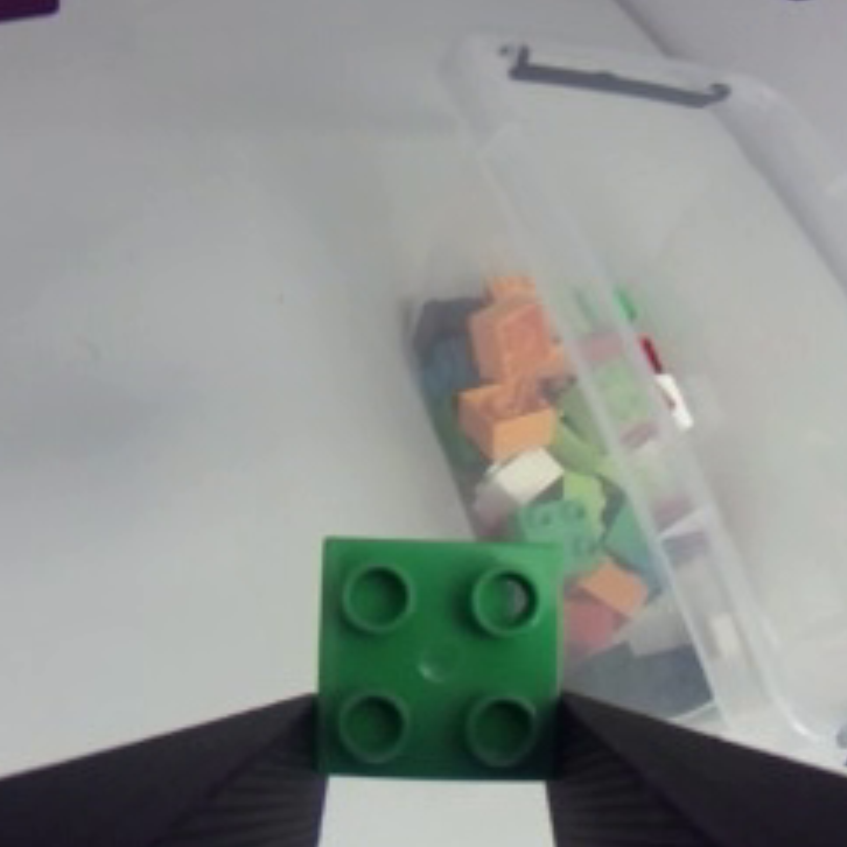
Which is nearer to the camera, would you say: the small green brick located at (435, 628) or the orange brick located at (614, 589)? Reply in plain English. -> The small green brick is nearer the lens.
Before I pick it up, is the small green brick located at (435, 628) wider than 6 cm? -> No.
